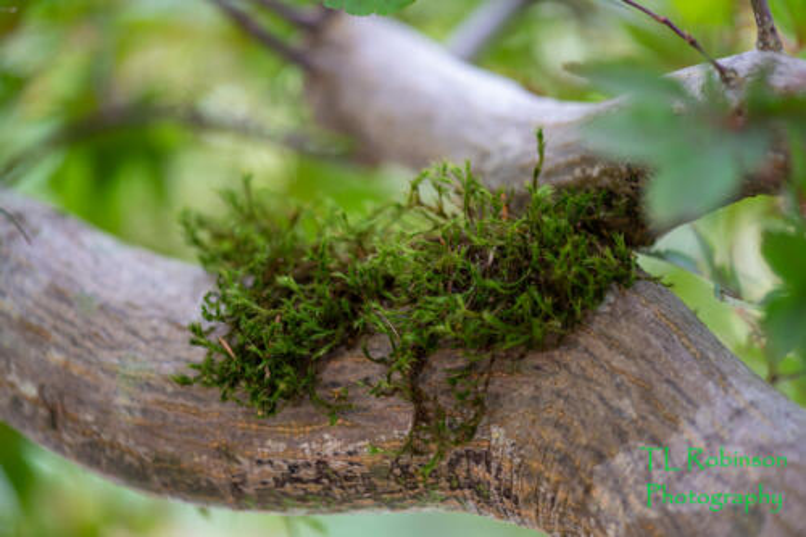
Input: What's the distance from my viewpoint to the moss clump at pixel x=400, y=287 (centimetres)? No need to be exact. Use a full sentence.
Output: From where the picture was taken, the moss clump at pixel x=400, y=287 is about 30 cm away.
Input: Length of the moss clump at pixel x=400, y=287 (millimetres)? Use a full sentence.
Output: The object referred to as the moss clump at pixel x=400, y=287 is roughly 145 mm long.
